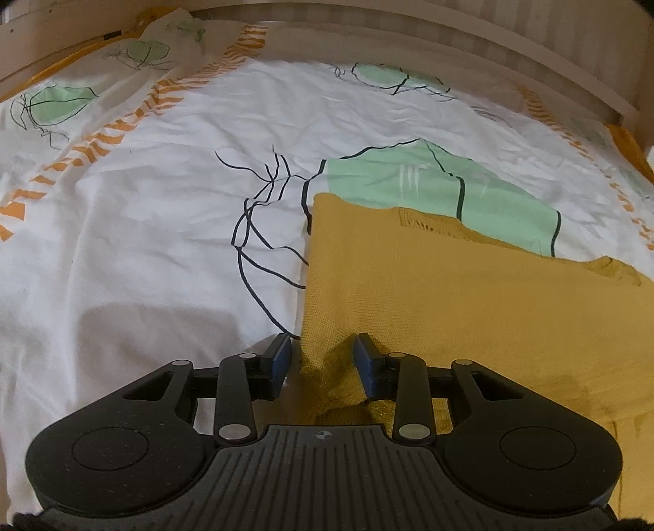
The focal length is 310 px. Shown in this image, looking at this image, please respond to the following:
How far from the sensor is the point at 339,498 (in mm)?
43

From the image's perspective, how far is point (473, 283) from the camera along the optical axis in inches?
7.02

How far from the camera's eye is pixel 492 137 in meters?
0.37

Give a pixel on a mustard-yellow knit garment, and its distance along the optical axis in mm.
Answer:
(469,302), 168 mm

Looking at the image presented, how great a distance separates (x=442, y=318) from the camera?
0.16 metres

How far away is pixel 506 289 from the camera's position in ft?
0.58

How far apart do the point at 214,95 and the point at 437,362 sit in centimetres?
47.0

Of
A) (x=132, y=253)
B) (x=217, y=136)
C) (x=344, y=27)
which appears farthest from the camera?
(x=344, y=27)

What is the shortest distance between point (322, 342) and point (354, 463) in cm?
9.0

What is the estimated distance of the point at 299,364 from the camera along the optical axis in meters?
0.14

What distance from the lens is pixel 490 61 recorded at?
27.32 inches

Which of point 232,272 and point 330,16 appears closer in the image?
point 232,272

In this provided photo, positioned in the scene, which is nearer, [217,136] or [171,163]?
[171,163]

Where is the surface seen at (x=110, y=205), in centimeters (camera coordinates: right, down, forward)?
(-17.2, -5.6, 19.8)

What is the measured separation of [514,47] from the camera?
24.85 inches

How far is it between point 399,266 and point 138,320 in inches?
5.99

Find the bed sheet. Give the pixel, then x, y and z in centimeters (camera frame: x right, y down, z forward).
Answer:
(143,244), at (-11.9, -1.9, 17.5)

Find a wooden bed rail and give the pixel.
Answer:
(469, 26)

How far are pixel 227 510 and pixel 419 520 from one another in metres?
0.03

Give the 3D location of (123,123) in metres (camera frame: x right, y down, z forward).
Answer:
(-0.287, -0.216, 0.328)
